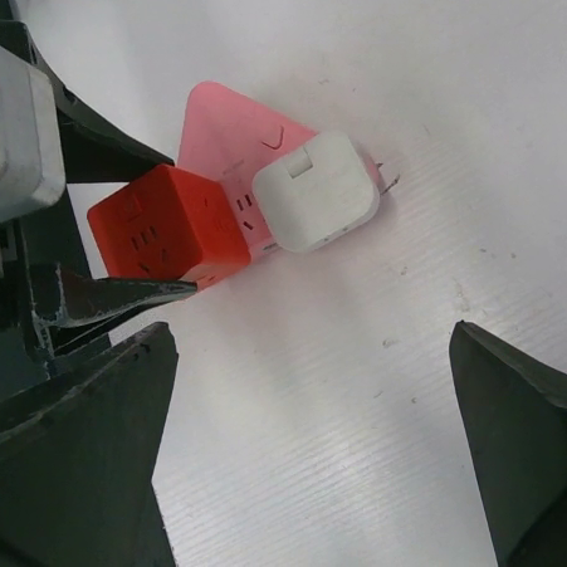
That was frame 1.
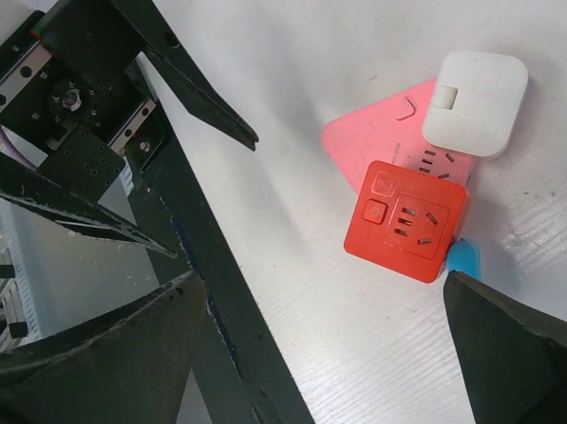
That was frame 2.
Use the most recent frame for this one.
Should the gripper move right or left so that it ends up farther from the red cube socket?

Left.

